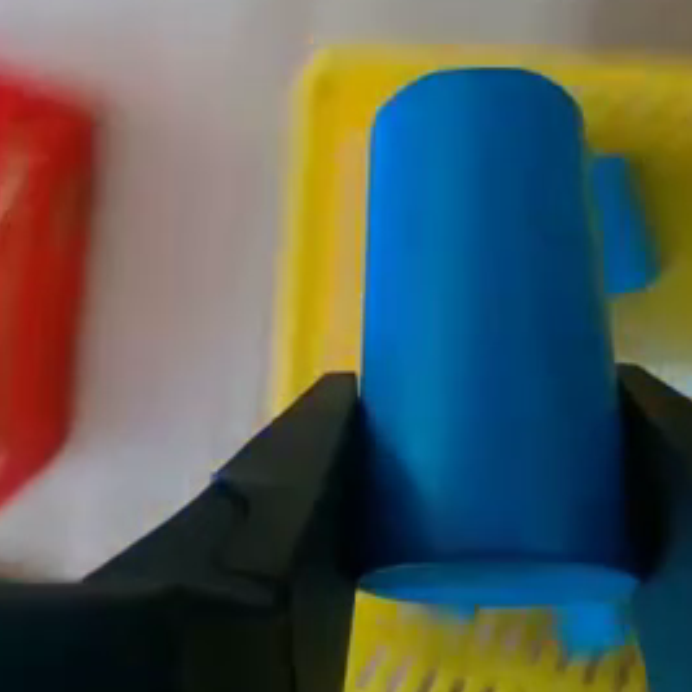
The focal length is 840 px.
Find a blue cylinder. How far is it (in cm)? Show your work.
Position in the image: (485, 346)
Opposite edges: (360, 340), (606, 337)
Apparent size = √((606 − 360)² + (340 − 337)²) = 246 px
Physical size ≈ 2.8 cm
Depth = focal length × physical size / apparent size = 840 × 2.8 / 246 = 9.6 cm
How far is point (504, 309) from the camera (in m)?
0.090
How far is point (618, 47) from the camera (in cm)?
20.1
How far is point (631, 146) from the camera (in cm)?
20.1
